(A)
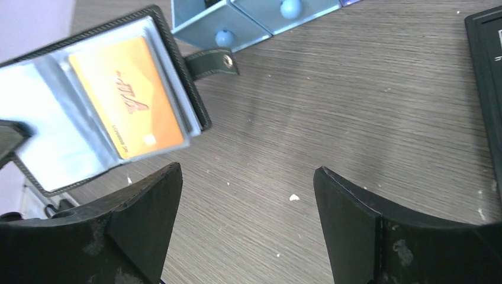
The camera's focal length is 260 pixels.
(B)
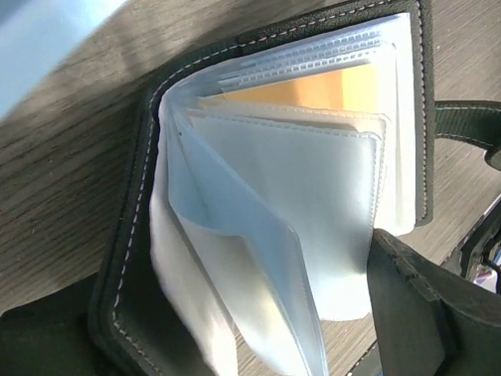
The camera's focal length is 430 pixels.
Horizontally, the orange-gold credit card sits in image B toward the right.
